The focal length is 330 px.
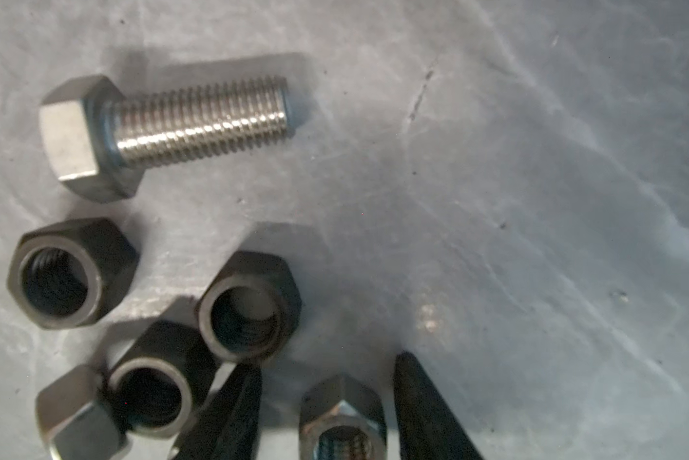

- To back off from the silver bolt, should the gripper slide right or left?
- right
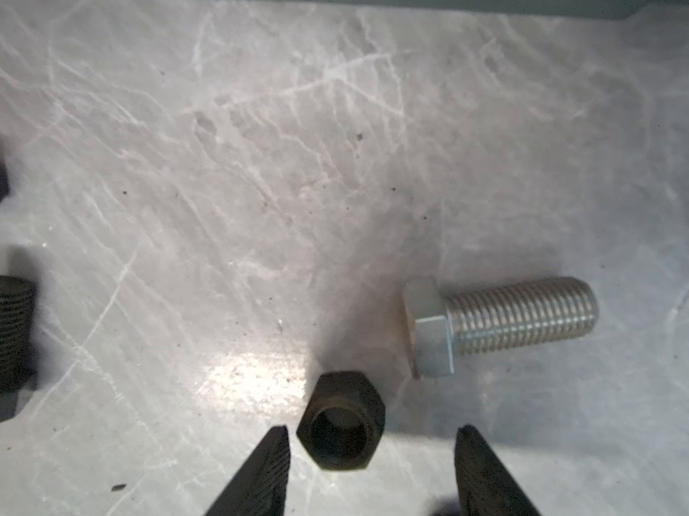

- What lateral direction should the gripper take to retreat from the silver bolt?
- left
